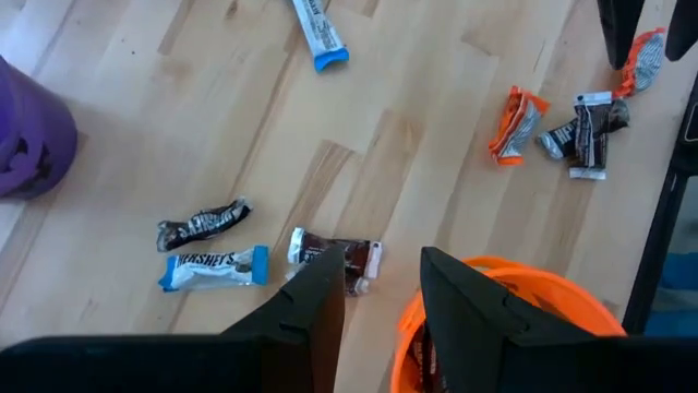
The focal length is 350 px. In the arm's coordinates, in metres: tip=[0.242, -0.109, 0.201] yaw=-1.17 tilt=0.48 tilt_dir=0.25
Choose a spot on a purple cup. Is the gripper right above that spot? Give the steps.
Purple cup: pixel (37, 123)
Spot straight below the gripper: (346, 251)
Offset right in the picture ~ -0.241 m
Offset up in the picture ~ 0.098 m
Picture right, in the arm's axes = (cos(yaw), sin(yaw)) = (cos(-1.17), sin(-1.17)) = (0.390, -0.921)
Picture up, in the arm's axes = (-sin(yaw), cos(yaw)) = (0.921, 0.390)
Move = offset right * picture right + offset up * picture up = -0.241 * (0.390, -0.921) + 0.098 * (0.921, 0.390) = (-0.004, 0.260) m
Target = tip + move = (0.242, -0.109) + (-0.004, 0.260) = (0.238, 0.151) m
Distance to move = sqrt((-0.004)**2 + 0.260**2) = 0.260 m
Lined up (within 0.02 m)? 0.260 >= 0.02, so no
